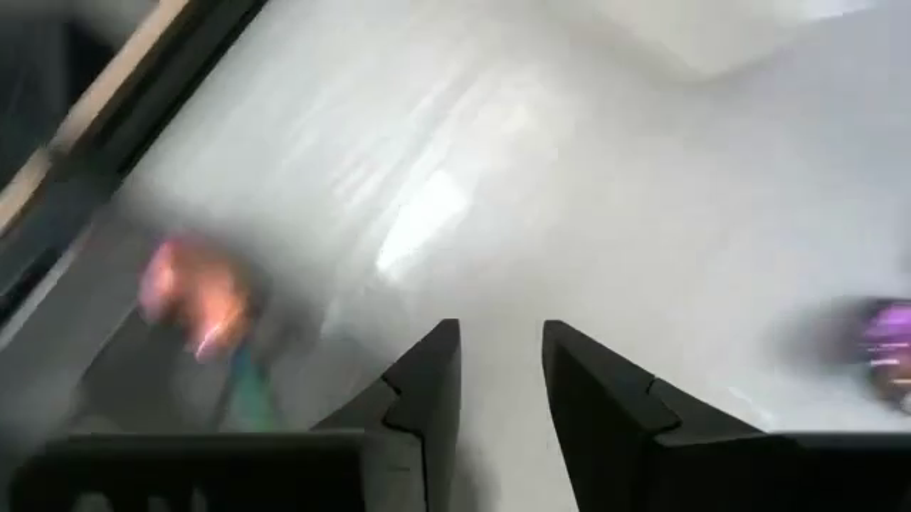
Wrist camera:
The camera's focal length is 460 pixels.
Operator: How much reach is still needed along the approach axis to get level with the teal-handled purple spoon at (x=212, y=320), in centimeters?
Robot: 14.1 cm
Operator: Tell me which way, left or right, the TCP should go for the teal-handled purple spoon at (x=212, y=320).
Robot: Left
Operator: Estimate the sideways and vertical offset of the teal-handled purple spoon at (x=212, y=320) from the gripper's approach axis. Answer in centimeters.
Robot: Left by 15.4 cm / down by 6.8 cm
